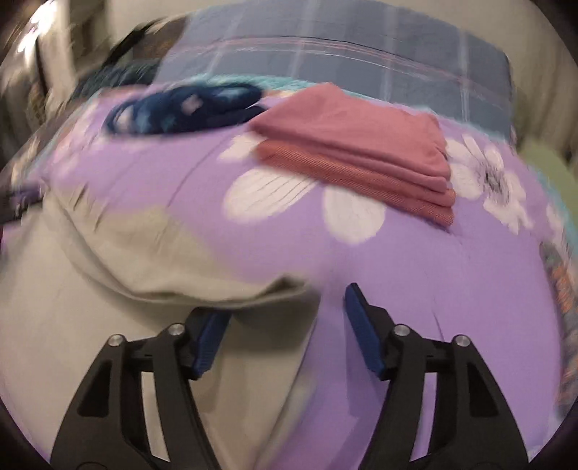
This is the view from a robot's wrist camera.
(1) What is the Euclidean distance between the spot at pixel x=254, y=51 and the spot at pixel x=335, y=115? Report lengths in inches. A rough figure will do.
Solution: 26 inches
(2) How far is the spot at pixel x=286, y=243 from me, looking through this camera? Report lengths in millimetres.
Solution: 143 millimetres
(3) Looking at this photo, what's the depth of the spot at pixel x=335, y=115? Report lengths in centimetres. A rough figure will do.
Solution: 22 centimetres
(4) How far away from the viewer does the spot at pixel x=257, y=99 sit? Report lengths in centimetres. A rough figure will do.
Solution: 35 centimetres
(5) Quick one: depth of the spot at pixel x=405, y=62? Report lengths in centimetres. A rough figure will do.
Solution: 54 centimetres
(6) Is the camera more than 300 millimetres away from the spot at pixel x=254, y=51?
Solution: Yes
